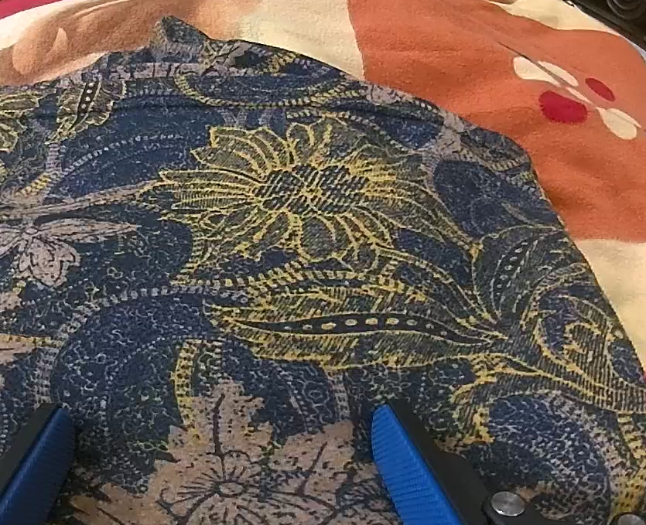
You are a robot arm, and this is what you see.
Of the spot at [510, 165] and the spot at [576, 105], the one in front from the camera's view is the spot at [510, 165].
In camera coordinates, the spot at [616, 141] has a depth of 9.7in.
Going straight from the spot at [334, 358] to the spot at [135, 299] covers 2.3in.
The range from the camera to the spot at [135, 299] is 5.0in.
